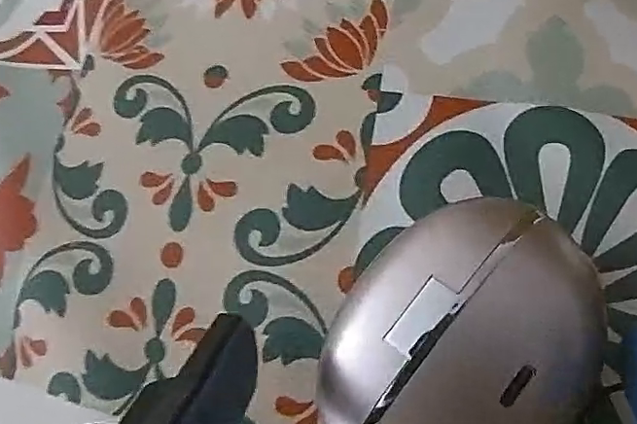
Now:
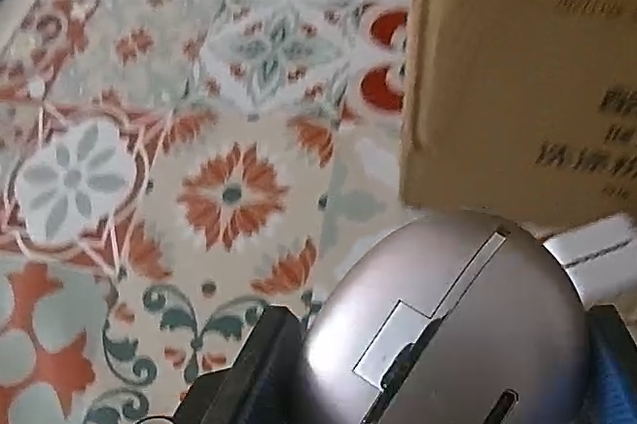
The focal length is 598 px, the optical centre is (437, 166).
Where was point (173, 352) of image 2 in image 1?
[155, 179]
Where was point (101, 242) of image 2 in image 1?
[64, 25]
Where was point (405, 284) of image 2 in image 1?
moved
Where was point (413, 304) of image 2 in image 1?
moved
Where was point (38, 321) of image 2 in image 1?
out of view
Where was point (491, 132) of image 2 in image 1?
out of view
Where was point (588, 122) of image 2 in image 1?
out of view
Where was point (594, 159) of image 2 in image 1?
out of view
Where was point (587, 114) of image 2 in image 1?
out of view
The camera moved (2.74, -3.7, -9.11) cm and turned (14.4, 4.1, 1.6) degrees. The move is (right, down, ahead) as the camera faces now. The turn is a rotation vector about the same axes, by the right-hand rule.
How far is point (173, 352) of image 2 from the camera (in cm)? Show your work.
In image 1: (155, 179)
Lens distortion: too large to triangulate
Estimated depth: about 22.3 cm
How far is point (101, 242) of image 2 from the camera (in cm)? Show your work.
In image 1: (64, 25)
Lens distortion: too large to triangulate
Estimated depth: about 24.8 cm
